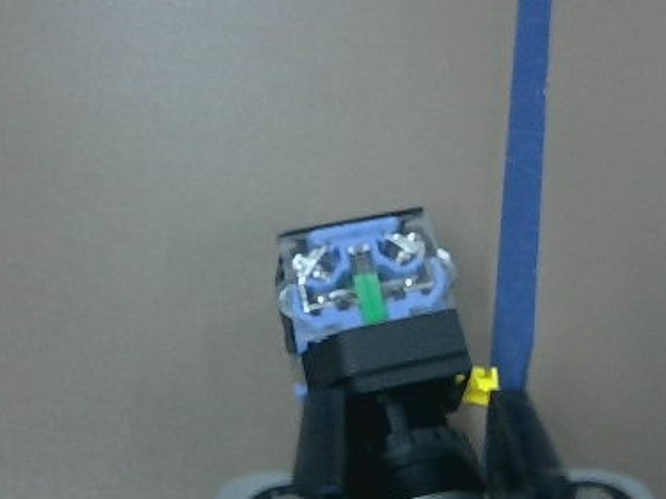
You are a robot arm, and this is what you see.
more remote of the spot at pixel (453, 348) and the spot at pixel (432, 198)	the spot at pixel (432, 198)
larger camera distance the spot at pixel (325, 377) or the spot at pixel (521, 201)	the spot at pixel (521, 201)
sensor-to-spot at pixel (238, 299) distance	20 centimetres
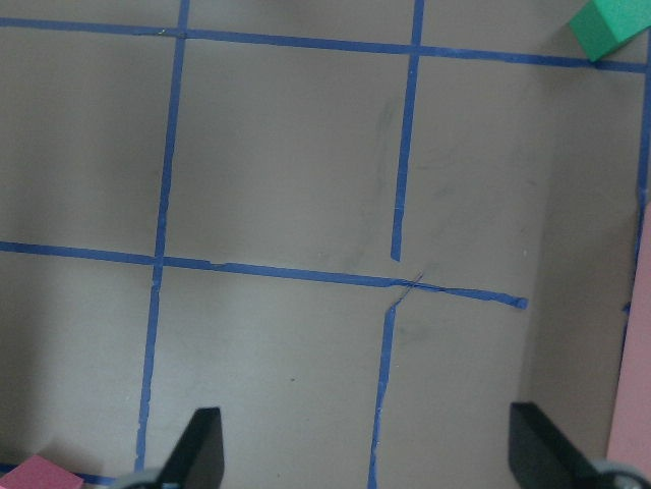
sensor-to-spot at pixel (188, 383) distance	49 centimetres
